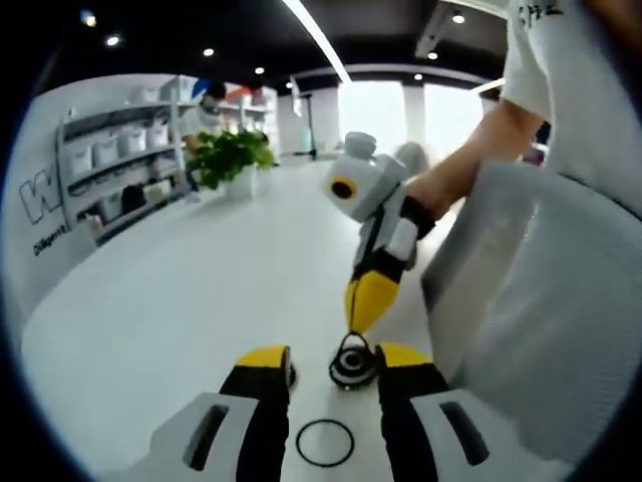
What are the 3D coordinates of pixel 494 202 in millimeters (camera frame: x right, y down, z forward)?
(196, -53, 194)

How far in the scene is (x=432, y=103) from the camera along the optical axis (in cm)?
376.9

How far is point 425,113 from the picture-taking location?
12.933ft

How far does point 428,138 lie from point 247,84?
4.206 metres

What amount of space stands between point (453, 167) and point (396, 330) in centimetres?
21.4

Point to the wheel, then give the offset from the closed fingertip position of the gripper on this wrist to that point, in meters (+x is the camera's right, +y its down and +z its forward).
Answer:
(353, 365), offset (0.017, 0.040, 0.043)

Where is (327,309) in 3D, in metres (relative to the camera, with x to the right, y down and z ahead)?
(-0.001, 0.075, 0.248)

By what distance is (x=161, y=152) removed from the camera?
180.1 cm

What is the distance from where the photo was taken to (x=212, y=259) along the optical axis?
37.6 centimetres

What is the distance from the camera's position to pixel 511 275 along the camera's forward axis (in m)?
0.149

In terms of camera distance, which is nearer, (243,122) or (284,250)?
(284,250)

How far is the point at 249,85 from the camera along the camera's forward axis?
10.675ft

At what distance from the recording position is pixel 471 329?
172mm

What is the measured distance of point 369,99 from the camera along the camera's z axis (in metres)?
4.150

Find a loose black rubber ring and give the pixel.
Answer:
(325, 442)

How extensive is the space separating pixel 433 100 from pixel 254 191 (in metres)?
5.152

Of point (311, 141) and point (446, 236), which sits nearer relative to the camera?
point (446, 236)

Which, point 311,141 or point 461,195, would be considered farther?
point 311,141

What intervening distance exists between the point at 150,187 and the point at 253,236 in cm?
231.0
